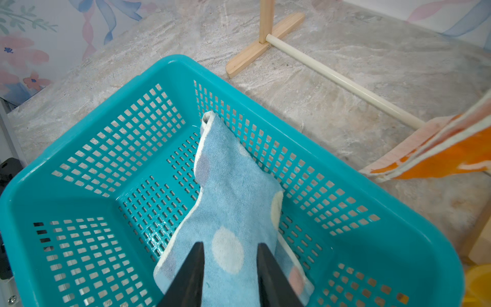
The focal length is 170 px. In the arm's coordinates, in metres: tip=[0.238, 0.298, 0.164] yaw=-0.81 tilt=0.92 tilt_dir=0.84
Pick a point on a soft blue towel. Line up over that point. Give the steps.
Soft blue towel: pixel (232, 219)
Where the gripper would land: (244, 247)
Gap right in the picture: about -0.012 m
Gap up in the picture: about 0.025 m
Picture right, in the arm's axes = (cos(yaw), sin(yaw)) = (cos(-0.81), sin(-0.81)) = (0.689, -0.724)
Picture up, in the arm's axes = (-sin(yaw), cos(yaw)) = (0.724, 0.689)
Move = gap right * picture right + gap up * picture up = -0.012 * (0.689, -0.724) + 0.025 * (0.724, 0.689) = (0.010, 0.026) m
New position = tip + move = (0.238, 0.298) + (0.010, 0.026) = (0.248, 0.324) m
Distance to move = sqrt(0.010^2 + 0.026^2) = 0.028 m
Already lined up (within 0.02 m)? 0.028 >= 0.02, so no
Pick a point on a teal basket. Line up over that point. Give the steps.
Teal basket: pixel (96, 205)
Where the gripper would land: (244, 247)
Gap right in the picture: about -0.218 m
Gap up in the picture: about 0.049 m
Picture right, in the arm's axes = (cos(yaw), sin(yaw)) = (cos(-0.81), sin(-0.81)) = (0.689, -0.724)
Picture up, in the arm's axes = (-sin(yaw), cos(yaw)) = (0.724, 0.689)
Move = gap right * picture right + gap up * picture up = -0.218 * (0.689, -0.724) + 0.049 * (0.724, 0.689) = (-0.115, 0.192) m
New position = tip + move = (0.238, 0.298) + (-0.115, 0.192) = (0.123, 0.490) m
Distance to move = sqrt((-0.115)^2 + 0.192^2) = 0.224 m
Already lined up (within 0.02 m)? 0.224 >= 0.02, so no
